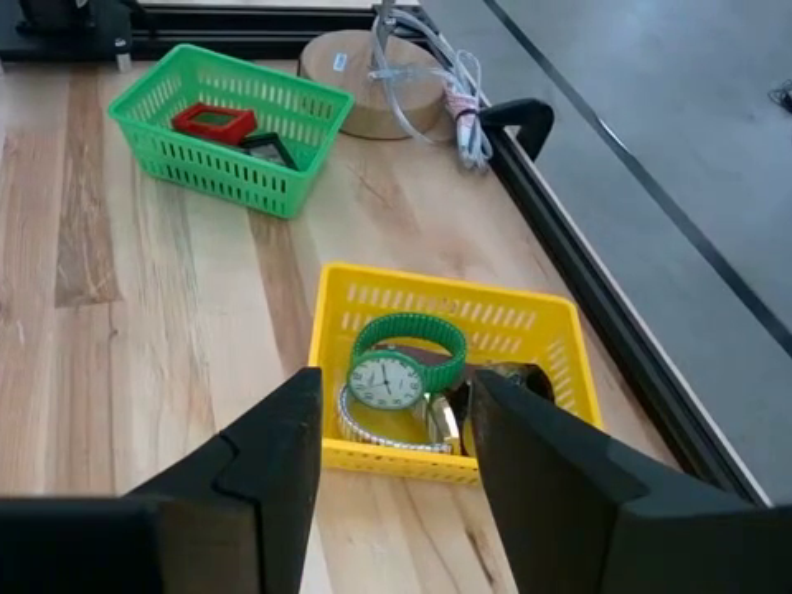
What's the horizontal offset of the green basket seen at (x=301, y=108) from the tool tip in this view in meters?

left 0.050

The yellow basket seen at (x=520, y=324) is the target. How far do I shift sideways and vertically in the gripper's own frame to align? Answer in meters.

right 0.097, down 0.076

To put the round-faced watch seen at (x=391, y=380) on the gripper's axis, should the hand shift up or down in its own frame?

down

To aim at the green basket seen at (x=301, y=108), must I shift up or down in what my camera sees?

up

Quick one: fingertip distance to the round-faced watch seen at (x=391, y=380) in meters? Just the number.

0.182

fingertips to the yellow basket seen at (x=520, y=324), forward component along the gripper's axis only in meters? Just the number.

0.213

